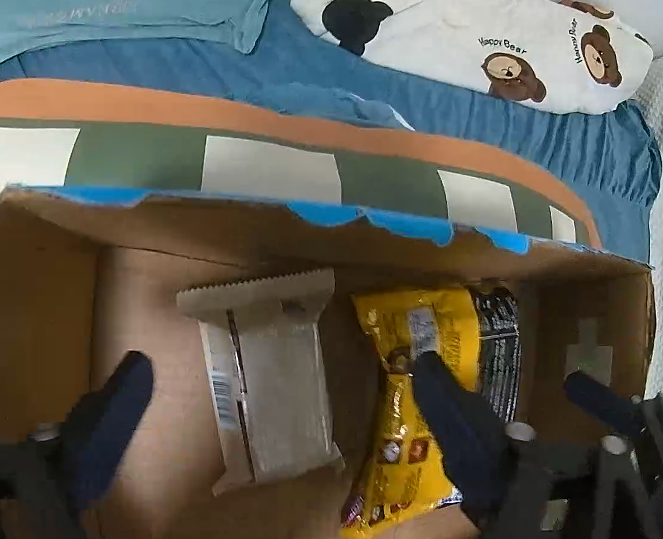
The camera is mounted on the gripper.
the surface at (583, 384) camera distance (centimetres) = 17.7
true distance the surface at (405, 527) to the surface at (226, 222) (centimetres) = 25.2
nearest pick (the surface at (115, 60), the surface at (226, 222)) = surface at (226, 222)
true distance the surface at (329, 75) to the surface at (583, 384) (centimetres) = 62.0
